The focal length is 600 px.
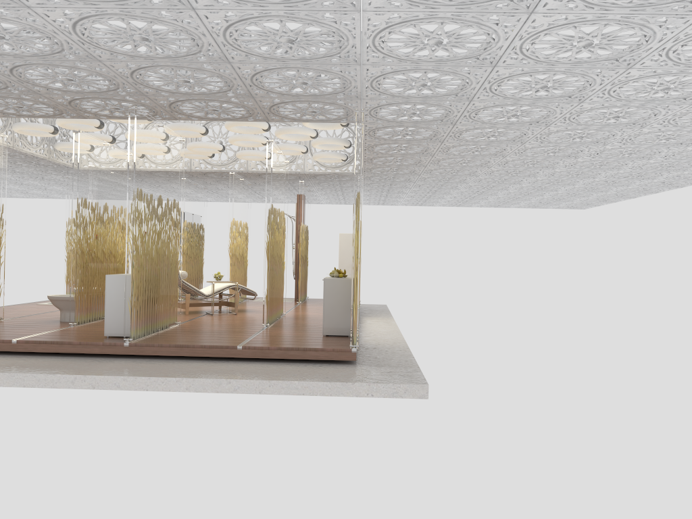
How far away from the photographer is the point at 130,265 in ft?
22.0

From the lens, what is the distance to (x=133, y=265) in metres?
6.62

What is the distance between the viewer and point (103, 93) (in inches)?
268

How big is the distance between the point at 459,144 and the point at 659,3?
5188mm

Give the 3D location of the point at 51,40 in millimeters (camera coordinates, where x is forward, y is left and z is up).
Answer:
(5148, 2528, 1878)

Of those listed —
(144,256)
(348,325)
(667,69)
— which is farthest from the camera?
(348,325)

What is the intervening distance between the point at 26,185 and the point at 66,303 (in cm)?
980

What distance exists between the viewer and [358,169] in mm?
12885

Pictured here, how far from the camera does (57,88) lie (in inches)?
262

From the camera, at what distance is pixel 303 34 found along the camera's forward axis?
4.86 meters

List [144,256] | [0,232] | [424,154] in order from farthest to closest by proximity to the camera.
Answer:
1. [424,154]
2. [0,232]
3. [144,256]

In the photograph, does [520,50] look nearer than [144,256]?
Yes

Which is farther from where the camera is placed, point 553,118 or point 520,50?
point 553,118

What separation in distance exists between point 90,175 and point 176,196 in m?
1.29

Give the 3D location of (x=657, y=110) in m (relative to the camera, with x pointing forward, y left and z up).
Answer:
(7.00, -3.65, 1.74)

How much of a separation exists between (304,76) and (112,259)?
472cm

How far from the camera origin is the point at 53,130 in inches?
399

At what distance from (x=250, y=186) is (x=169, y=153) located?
5562 mm

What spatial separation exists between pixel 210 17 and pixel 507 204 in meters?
15.5

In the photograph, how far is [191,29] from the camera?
4815mm

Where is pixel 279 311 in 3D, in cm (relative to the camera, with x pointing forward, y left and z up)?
(934, 104, -81)

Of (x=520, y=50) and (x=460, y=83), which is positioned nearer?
(x=520, y=50)

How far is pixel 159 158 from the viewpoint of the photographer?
739 centimetres
